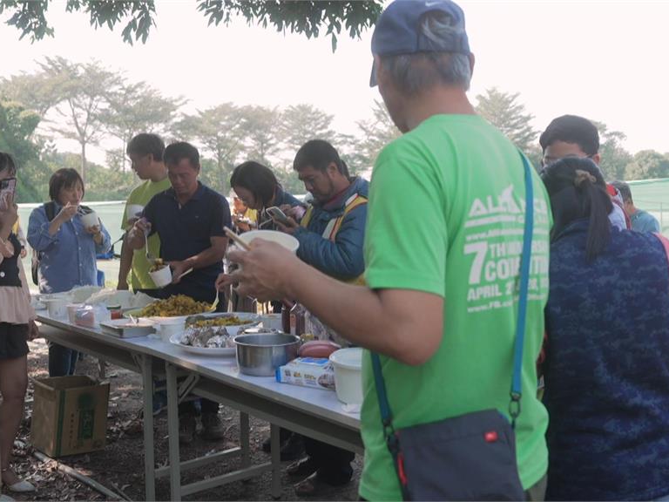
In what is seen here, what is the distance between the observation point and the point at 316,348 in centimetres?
269

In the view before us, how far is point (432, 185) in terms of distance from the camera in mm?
1079

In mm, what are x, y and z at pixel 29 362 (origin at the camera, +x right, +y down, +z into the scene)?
(-3126, 1147, 7373)

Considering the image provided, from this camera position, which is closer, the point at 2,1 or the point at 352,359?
the point at 352,359

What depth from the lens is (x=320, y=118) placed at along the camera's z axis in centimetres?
4999

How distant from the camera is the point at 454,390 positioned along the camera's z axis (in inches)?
45.1

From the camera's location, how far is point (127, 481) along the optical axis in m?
4.18

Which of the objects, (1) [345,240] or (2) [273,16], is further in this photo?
(2) [273,16]

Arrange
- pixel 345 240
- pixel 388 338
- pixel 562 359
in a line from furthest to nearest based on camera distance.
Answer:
pixel 345 240 > pixel 562 359 > pixel 388 338

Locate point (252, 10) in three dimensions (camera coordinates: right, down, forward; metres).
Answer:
(-0.79, -2.32, 6.88)

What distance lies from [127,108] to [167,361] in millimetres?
43891

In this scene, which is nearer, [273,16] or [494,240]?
[494,240]

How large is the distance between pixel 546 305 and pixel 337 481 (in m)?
2.63

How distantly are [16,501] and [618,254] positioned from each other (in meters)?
3.53

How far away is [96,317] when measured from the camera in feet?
13.4

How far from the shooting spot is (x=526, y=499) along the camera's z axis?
1.27m

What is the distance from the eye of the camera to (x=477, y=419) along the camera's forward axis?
1137mm

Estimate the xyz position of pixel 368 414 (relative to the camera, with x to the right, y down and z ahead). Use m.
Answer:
(0.06, 0.29, 1.24)

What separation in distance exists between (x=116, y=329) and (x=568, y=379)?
2.65 meters

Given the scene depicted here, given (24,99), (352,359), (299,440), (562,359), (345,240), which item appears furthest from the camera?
(24,99)

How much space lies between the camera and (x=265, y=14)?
6.82 m

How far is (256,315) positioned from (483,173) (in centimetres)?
279

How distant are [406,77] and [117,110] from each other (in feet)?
151
